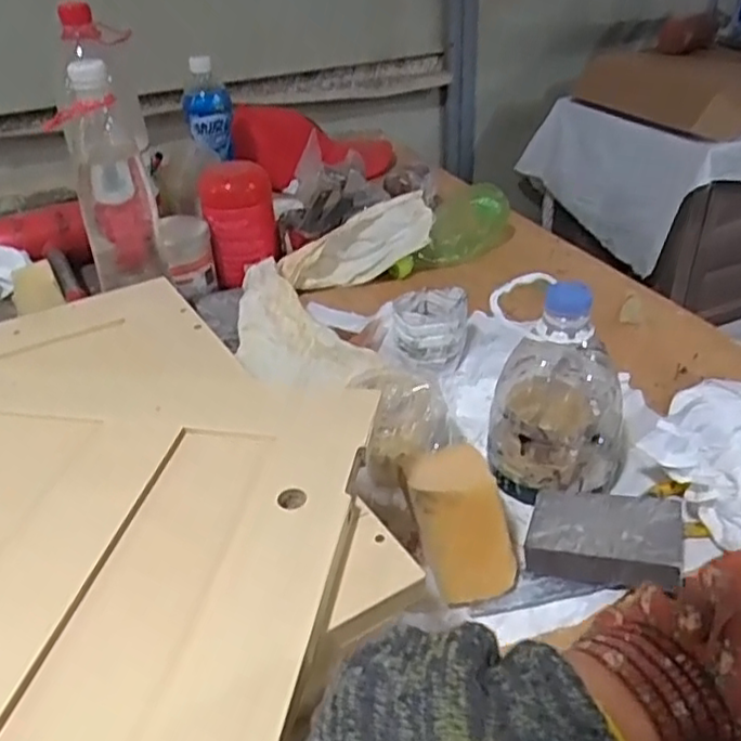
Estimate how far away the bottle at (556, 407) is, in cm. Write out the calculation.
Endpoints: (560, 280), (580, 492)
Physical size ≈ 16.3 cm
Apparent size = √((580 − 560)² + (492 − 280)²) = 213 px
Focal length ≈ 700 px
Distance = focal length × physical size ÷ apparent size = 700 × 16.3 ÷ 213 = 53.6 cm
